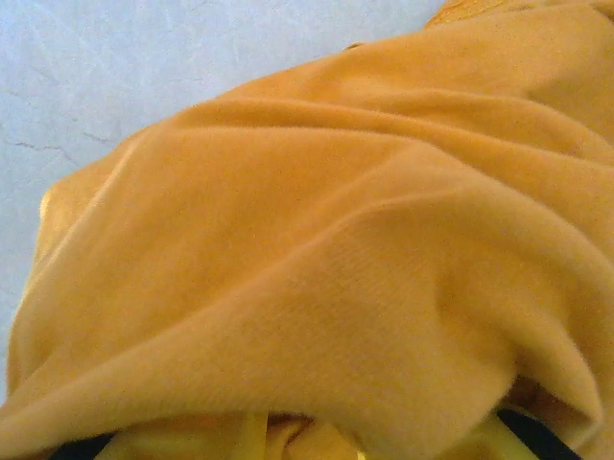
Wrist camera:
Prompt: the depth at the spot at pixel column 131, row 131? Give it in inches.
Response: 7.9 in.

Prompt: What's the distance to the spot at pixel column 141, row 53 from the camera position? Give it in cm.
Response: 20.1 cm.

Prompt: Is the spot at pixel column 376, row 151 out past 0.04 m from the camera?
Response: Yes.

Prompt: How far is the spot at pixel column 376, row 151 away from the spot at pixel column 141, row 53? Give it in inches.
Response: 6.7 in.

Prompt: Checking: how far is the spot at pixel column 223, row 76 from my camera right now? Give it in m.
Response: 0.195 m.

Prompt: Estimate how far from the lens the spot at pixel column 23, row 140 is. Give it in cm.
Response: 21.0 cm.

